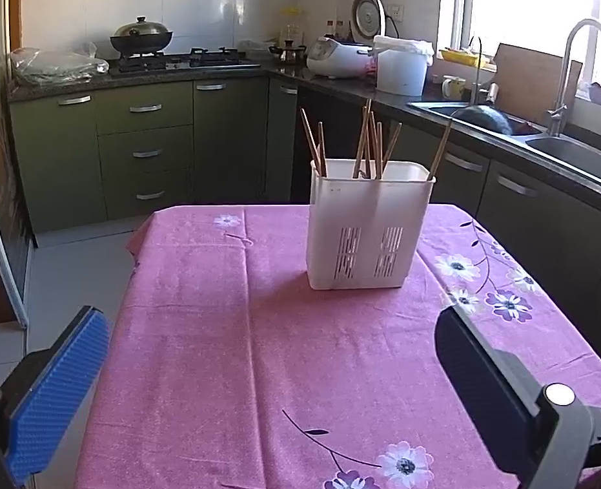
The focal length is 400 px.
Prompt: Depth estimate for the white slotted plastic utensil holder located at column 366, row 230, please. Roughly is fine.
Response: Roughly 46 cm from the viewpoint.

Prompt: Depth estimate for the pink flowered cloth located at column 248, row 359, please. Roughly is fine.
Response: Roughly 40 cm from the viewpoint.

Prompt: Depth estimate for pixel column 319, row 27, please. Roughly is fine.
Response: Roughly 210 cm from the viewpoint.

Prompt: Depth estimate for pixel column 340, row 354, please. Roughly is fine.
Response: Roughly 42 cm from the viewpoint.

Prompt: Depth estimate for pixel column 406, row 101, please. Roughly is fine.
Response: Roughly 130 cm from the viewpoint.

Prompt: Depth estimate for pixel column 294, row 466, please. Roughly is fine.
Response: Roughly 30 cm from the viewpoint.

